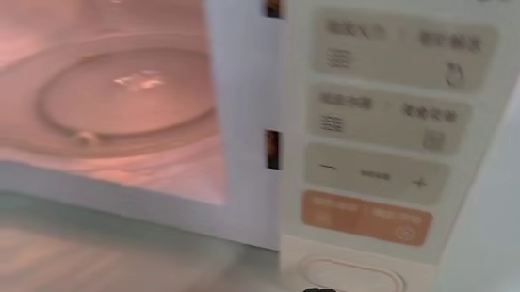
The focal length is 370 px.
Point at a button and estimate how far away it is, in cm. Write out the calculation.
Position in the image: (413, 180)
Opposite edges: (306, 162), (443, 185)
Apparent span = √((443 - 306)² + (185 - 162)²) = 139 px
Physical span ≈ 6.2 cm
Depth = focal length × physical span / apparent span = 370 × 6.2 / 139 = 16.5 cm
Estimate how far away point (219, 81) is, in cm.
16.8
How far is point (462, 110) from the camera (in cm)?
13.7
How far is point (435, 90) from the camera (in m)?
0.135
